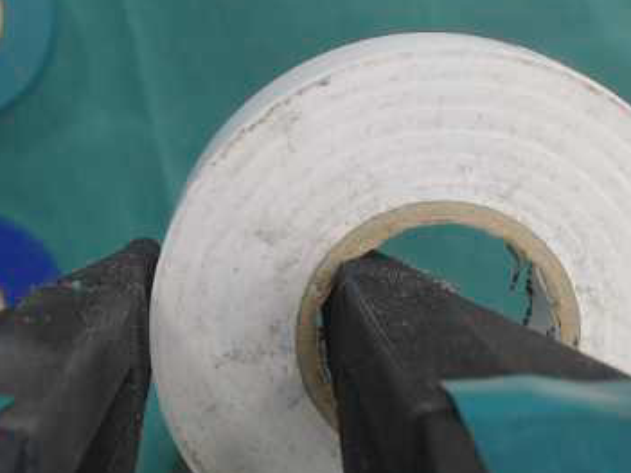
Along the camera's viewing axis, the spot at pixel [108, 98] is 41.5 centimetres out.
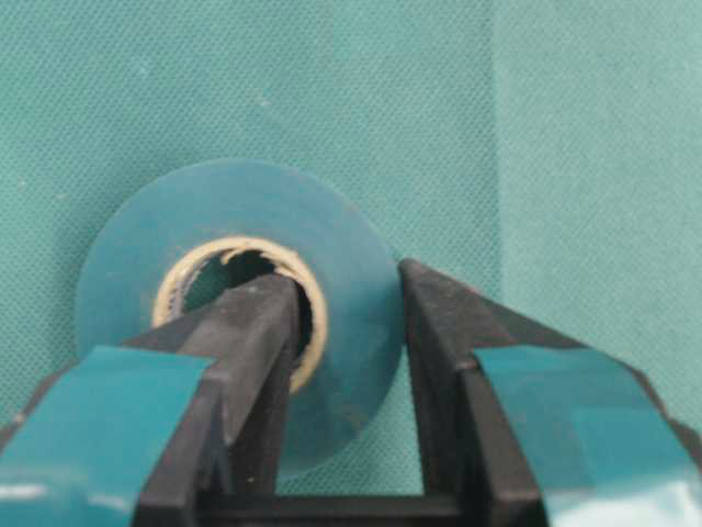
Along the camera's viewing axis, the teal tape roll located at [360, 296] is 14.1 centimetres out.
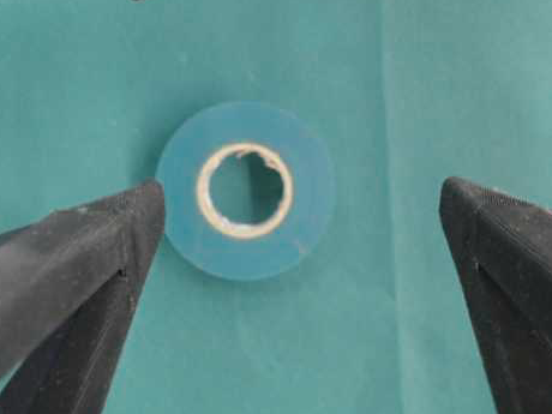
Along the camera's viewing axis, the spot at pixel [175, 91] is 32.2 centimetres out.
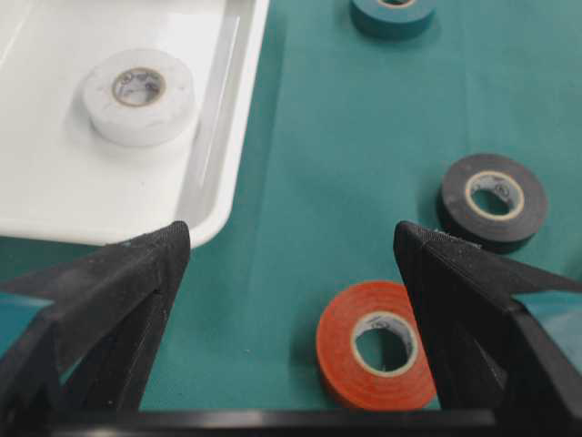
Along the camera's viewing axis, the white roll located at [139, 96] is 41.9 centimetres out.
